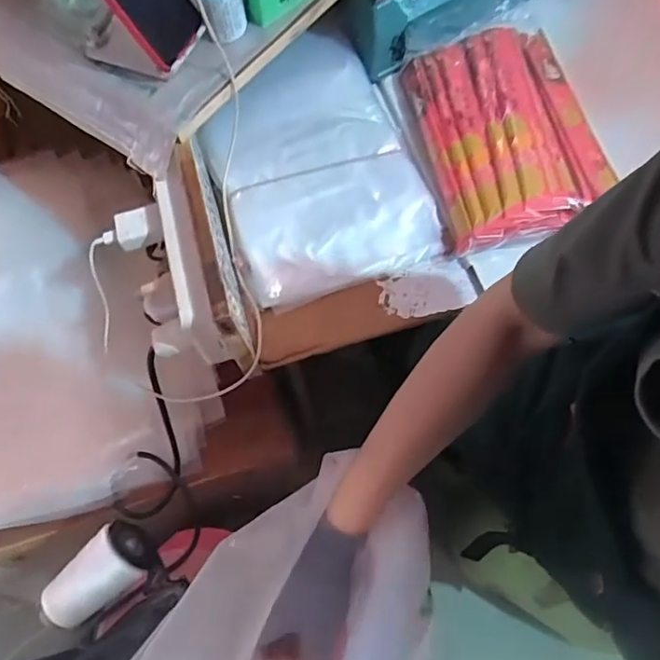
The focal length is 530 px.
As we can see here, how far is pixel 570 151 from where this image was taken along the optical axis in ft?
1.813

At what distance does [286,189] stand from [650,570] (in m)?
0.466

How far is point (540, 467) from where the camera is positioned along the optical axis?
1.663 ft

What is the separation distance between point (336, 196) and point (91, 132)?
275 mm

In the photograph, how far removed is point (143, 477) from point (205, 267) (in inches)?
12.09

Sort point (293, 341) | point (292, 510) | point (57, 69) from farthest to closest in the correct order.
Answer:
point (57, 69) → point (293, 341) → point (292, 510)

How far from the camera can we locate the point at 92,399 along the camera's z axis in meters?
0.658

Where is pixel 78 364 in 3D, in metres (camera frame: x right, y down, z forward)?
(-0.325, 0.044, 0.674)

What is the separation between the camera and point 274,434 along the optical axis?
681 millimetres

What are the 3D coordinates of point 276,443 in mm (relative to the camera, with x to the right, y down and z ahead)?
(-70, 148, 677)

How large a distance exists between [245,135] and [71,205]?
0.383 metres

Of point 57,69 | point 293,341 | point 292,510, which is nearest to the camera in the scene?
point 292,510

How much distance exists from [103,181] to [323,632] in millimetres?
713

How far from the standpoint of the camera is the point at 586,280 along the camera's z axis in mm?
304

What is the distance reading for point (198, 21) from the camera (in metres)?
0.554

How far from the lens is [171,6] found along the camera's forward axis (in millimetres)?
549

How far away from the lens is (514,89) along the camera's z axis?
22.87 inches

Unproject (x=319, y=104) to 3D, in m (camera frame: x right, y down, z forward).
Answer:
(-0.013, -0.259, 0.618)

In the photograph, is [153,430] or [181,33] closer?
[181,33]

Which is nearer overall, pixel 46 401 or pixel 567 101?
pixel 567 101

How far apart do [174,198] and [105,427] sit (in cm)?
30.5

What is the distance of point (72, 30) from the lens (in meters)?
0.589

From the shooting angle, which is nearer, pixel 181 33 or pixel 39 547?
pixel 181 33
